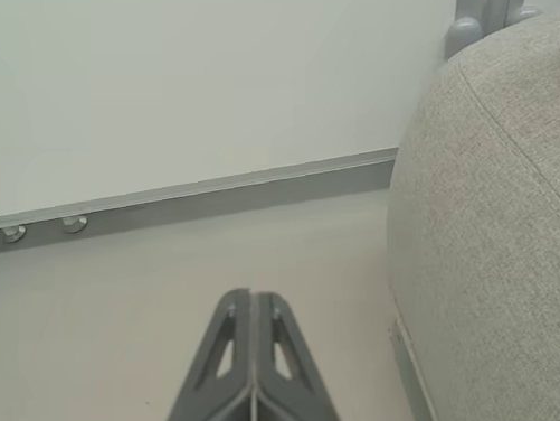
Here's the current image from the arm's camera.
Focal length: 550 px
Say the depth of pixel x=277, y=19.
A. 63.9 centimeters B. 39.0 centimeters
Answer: A
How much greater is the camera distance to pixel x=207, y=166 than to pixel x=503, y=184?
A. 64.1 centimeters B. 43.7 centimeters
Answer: B
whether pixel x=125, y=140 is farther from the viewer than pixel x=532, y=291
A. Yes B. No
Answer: A
